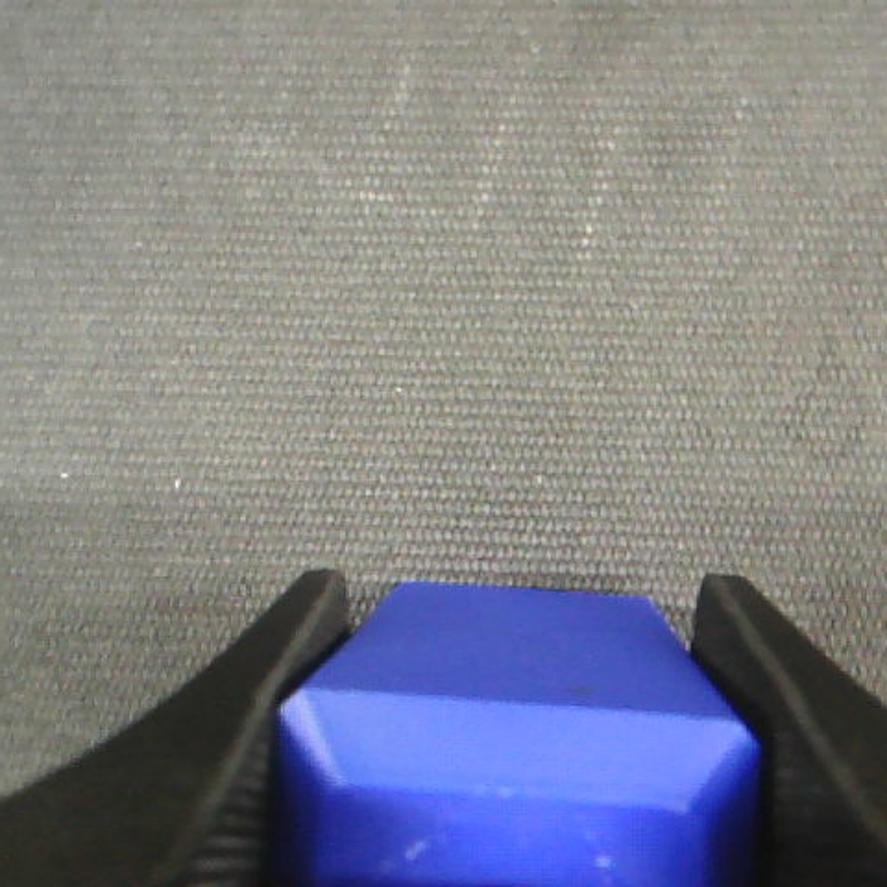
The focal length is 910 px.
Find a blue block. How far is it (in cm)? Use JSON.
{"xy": [499, 738], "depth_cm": 8.4}
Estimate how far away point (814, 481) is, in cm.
15.9
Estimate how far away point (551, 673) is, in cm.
9.6
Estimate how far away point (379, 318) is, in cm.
16.5
